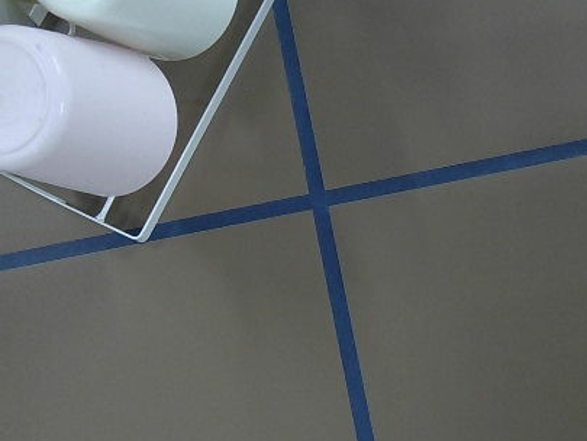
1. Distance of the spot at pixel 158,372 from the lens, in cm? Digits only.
40.4
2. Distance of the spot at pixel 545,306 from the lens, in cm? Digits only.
39.7
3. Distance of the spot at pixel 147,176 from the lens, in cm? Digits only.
33.1
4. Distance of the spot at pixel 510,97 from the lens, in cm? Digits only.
41.8
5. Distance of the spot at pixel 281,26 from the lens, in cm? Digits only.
43.4
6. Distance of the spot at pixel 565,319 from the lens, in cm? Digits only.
39.5
